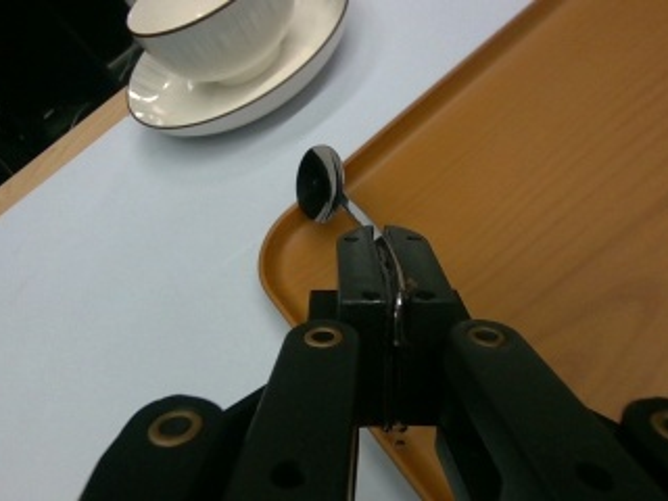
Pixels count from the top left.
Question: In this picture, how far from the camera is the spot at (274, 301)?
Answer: Roughly 212 millimeters.

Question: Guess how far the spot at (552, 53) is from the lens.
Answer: Roughly 243 millimeters from the viewpoint.

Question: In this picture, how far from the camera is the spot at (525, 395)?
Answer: It's 61 millimeters away.

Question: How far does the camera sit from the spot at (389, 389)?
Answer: Its depth is about 84 millimeters.

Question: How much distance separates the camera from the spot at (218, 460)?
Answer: 57 millimeters, roughly.

